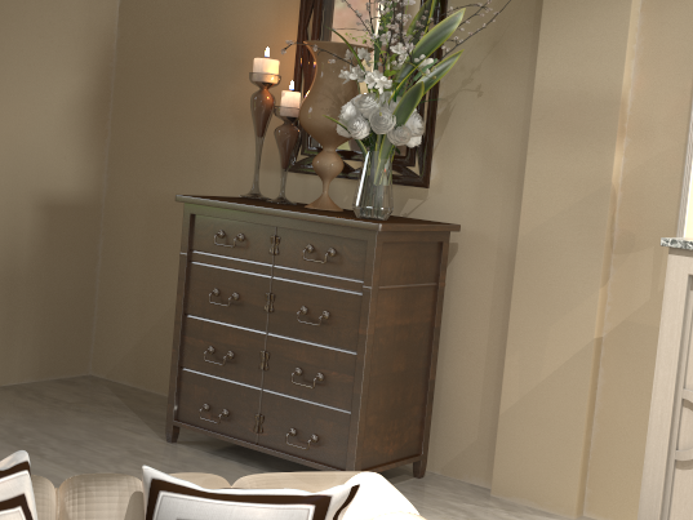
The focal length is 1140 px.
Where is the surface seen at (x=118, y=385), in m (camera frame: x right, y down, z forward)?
(-0.89, 0.49, 4.56)

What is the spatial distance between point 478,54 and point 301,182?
81cm

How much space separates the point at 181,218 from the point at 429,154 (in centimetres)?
117

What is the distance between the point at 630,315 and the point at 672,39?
791mm

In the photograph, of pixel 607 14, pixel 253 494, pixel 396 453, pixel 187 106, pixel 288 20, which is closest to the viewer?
pixel 253 494

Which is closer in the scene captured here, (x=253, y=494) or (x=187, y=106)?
(x=253, y=494)

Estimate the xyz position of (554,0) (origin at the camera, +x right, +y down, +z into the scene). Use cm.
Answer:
(61, -76, 332)

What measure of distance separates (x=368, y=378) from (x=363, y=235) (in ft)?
1.36

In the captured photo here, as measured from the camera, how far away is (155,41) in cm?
443

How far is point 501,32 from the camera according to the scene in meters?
3.49

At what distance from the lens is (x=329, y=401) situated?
337cm

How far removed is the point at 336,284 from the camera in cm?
335

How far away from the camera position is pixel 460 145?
3595mm

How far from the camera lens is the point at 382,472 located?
143 inches

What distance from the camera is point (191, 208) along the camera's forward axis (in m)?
3.69

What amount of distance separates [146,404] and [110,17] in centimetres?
152

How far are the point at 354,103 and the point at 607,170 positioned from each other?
29.8 inches

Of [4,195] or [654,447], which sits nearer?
[654,447]

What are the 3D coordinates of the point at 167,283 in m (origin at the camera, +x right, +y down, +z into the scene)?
(-0.68, 0.09, 4.42)

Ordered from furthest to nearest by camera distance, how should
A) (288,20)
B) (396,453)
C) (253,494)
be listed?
(288,20) > (396,453) > (253,494)

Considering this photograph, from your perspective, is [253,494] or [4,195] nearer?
[253,494]

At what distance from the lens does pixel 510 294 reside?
11.5 feet

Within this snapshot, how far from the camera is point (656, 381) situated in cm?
274
